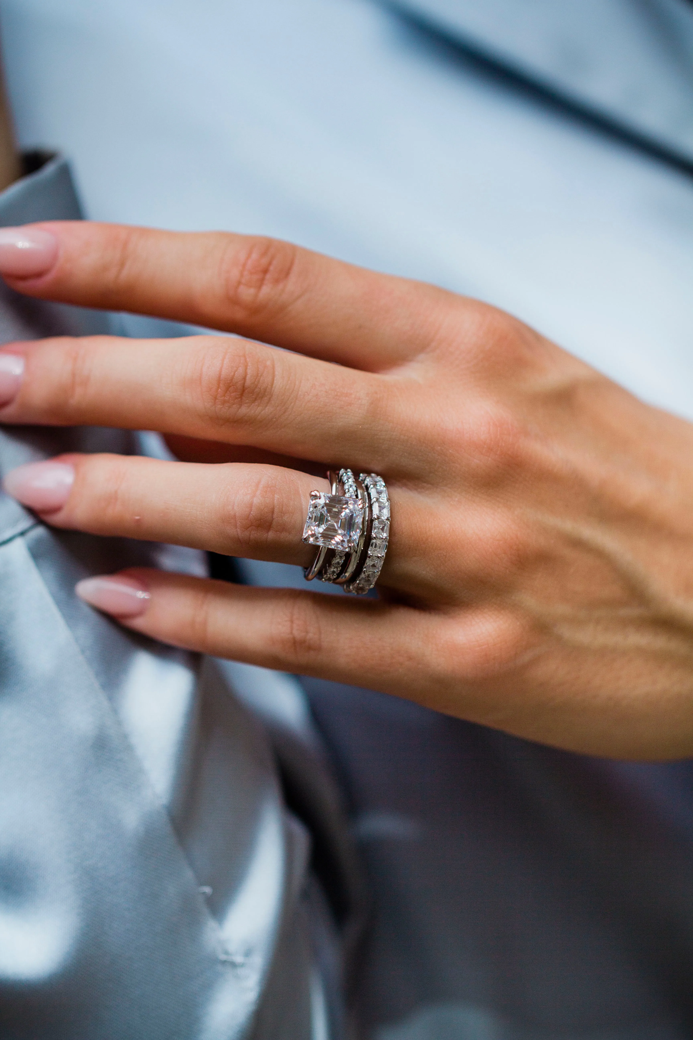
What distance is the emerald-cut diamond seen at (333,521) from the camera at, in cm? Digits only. 14.6
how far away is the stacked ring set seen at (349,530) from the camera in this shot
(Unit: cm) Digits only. 14.7
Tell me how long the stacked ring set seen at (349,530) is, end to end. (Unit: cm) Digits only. 2.0
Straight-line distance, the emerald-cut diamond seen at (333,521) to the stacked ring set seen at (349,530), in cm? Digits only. 0.3
